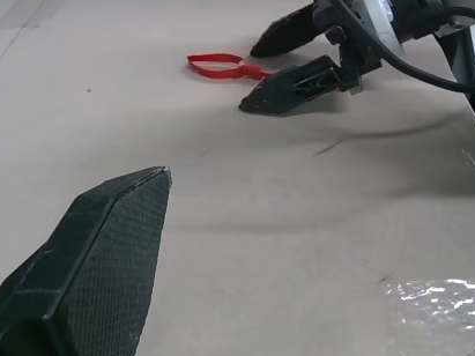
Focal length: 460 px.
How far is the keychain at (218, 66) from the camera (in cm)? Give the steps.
Actual size ≈ 6.0 cm
Edge pixels: (188, 66), (258, 66)
Size in pixels = 258 − 188 = 70 px
Distance from the camera = focal length × actual size / size in pixels = 460 × 6.0 / 70 = 39.4 cm
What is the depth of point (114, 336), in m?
0.072
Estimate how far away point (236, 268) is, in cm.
23.5
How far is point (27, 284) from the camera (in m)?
0.061
